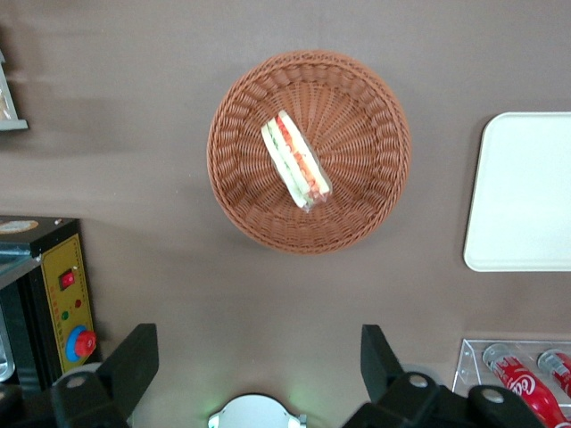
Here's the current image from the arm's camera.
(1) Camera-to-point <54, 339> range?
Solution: 52.3 cm
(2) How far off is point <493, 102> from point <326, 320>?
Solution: 45.6 cm
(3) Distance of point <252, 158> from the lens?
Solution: 54.1 cm
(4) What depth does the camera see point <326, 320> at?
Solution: 64.3 cm
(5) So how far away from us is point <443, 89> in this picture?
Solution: 51.9 cm
